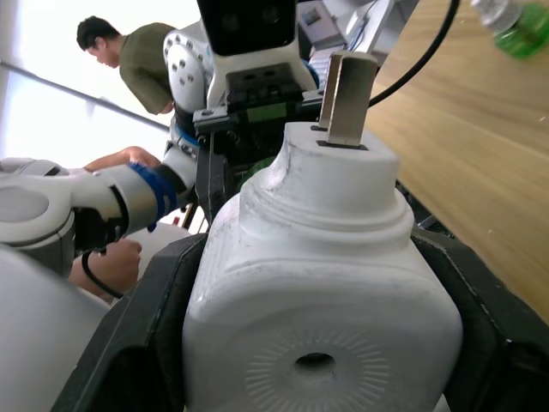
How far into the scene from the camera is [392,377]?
6.9cm

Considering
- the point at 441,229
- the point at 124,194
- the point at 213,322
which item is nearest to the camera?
the point at 213,322

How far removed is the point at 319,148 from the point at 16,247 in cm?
24.5

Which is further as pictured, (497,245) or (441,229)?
(441,229)

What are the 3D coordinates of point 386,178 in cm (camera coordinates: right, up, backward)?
(2.1, 0.6, -6.2)

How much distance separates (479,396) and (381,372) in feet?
0.057

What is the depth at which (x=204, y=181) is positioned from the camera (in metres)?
0.165

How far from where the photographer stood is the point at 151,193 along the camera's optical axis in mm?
299

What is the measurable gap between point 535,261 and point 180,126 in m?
0.299

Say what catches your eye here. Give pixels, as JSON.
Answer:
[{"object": "person", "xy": [129, 59]}]

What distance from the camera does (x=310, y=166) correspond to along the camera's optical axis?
0.198 feet

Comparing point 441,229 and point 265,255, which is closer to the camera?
point 265,255

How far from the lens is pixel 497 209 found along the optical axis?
0.971ft

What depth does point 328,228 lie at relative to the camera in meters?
0.062

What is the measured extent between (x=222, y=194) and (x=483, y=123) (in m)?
0.315

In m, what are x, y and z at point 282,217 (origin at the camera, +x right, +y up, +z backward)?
(0.001, -0.002, -0.063)

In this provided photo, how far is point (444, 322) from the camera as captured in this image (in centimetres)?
6.2

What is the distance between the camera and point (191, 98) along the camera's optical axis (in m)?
0.257
